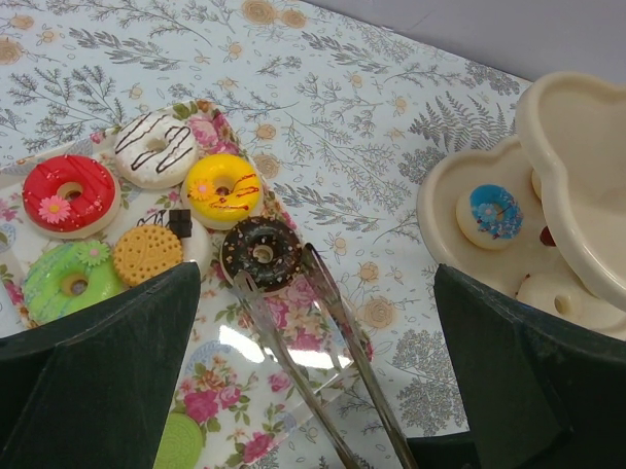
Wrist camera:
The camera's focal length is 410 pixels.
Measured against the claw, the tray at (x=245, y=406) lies left.
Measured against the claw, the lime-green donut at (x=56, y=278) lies left.
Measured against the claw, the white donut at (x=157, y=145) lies left.
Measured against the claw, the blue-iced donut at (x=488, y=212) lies right.
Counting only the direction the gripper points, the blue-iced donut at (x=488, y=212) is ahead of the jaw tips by 18.5cm.
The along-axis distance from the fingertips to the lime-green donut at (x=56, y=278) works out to 7.0cm.
